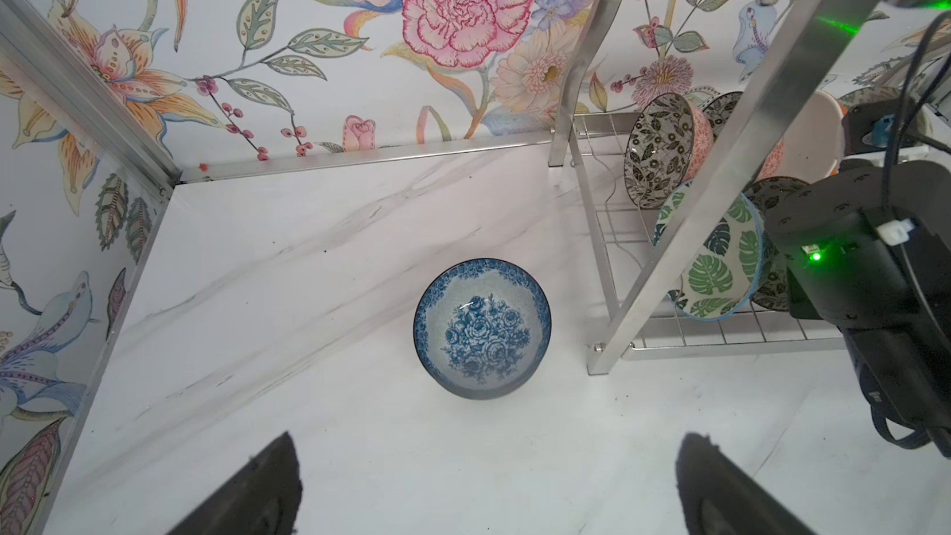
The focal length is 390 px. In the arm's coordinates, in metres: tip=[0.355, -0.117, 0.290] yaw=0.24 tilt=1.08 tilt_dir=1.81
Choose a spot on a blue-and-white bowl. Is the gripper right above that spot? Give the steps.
Blue-and-white bowl: at (483, 330)
Going straight down, the gripper lands at: (488, 508)
Error right in the picture ≈ -0.006 m
Error up in the picture ≈ 0.133 m
Picture right, in the arm's axes = (cos(yaw), sin(yaw)) = (cos(0.24), sin(0.24)) = (0.971, 0.238)
Picture up, in the arm's axes = (-sin(yaw), cos(yaw)) = (-0.238, 0.971)
Move = error right * picture right + error up * picture up = -0.006 * (0.971, 0.238) + 0.133 * (-0.238, 0.971) = (-0.037, 0.128) m
Goal = tip + move = (0.355, -0.117) + (-0.037, 0.128) = (0.318, 0.011) m
Distance to move = sqrt((-0.037)^2 + 0.128^2) = 0.133 m
Lined up (within 0.02 m)? 0.133 >= 0.02, so no
